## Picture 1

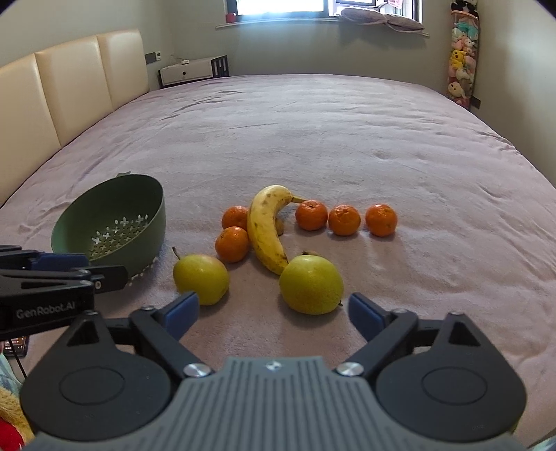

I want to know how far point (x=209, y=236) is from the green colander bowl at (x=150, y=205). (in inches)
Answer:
4.7 in
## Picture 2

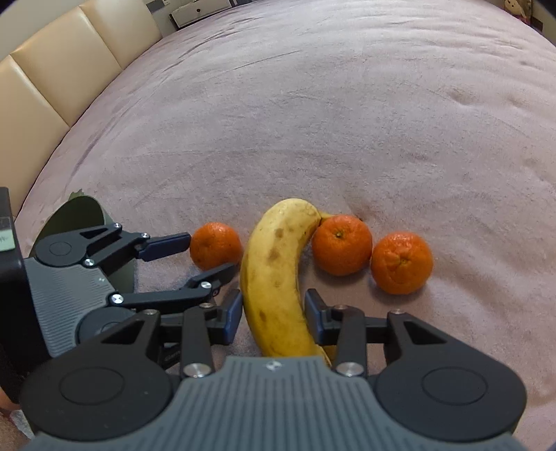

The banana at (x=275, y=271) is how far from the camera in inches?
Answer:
5.4 in
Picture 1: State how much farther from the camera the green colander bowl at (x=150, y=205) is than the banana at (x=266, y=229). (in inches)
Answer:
2.7 in
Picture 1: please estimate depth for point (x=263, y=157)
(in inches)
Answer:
21.7 in
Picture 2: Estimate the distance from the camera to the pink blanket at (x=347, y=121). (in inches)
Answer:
11.0 in
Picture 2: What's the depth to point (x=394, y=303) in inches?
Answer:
6.8 in
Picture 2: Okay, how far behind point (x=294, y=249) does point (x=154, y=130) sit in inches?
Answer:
11.2 in
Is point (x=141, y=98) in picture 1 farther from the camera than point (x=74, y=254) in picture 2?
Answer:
yes
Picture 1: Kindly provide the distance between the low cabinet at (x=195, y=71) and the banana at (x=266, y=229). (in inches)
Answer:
77.1 in
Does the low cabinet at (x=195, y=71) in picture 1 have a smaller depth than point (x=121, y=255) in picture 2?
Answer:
no
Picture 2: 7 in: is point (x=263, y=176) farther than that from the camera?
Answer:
yes
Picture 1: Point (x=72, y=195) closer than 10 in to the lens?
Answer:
no
